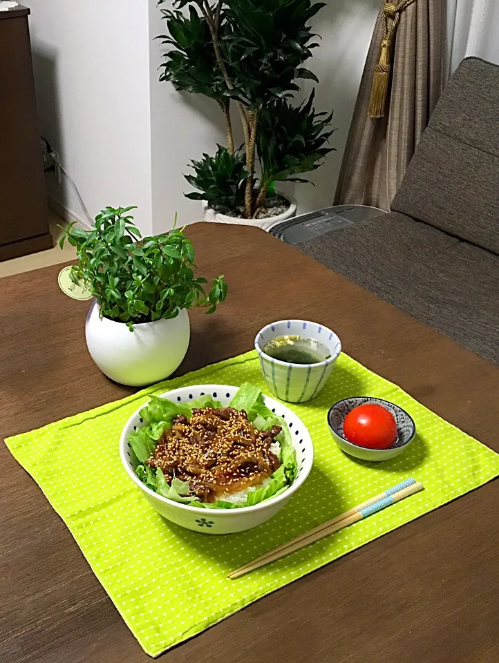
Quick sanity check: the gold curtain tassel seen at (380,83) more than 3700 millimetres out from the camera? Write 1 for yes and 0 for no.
0

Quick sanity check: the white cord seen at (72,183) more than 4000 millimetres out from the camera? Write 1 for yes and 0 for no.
0

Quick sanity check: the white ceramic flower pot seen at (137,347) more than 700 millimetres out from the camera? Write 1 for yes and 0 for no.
1

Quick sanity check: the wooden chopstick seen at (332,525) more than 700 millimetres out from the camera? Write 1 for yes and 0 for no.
1

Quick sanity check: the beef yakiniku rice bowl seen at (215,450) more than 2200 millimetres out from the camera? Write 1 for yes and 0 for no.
0

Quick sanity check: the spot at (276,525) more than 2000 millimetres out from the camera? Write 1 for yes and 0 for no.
0

